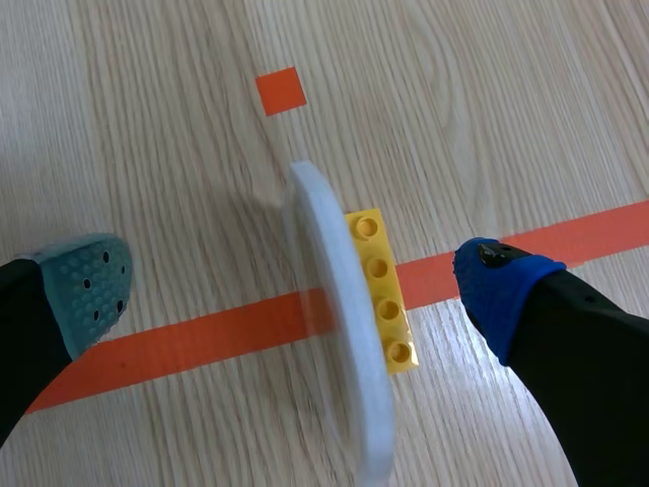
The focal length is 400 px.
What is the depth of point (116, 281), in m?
0.104
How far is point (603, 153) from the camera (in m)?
0.191
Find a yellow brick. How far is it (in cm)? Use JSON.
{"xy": [366, 223], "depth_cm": 15.7}
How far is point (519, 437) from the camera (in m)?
0.170
